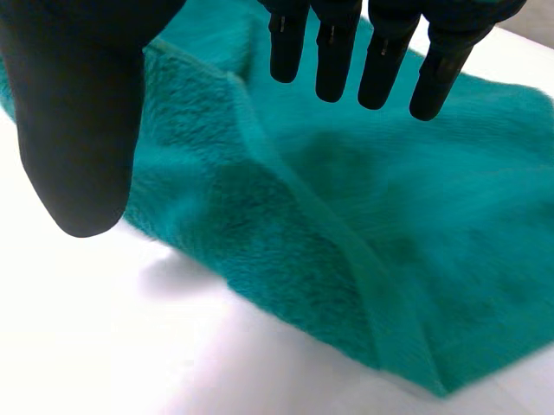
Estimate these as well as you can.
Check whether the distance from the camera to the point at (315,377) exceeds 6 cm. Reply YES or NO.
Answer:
YES
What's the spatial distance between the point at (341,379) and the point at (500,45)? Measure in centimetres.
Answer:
51.7 cm
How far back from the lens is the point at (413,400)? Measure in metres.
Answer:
0.133 m
